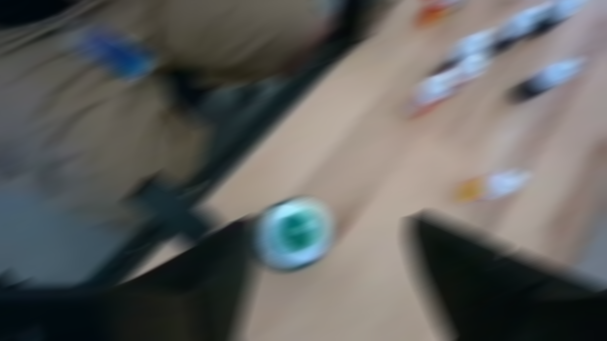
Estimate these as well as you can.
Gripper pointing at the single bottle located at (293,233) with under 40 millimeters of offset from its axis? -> Yep
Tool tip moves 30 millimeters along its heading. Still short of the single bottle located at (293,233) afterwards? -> Nope
